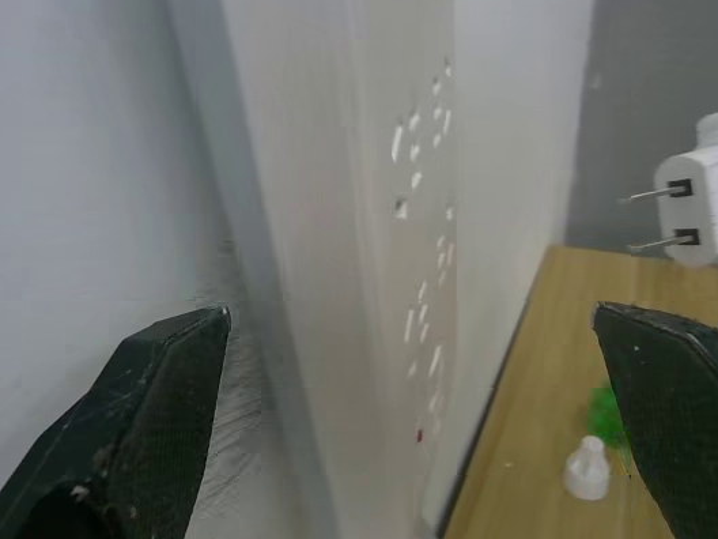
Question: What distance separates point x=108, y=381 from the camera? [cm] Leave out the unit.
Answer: 6.9

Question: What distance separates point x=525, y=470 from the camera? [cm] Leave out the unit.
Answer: 33.6

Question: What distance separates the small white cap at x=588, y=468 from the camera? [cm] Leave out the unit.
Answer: 31.6

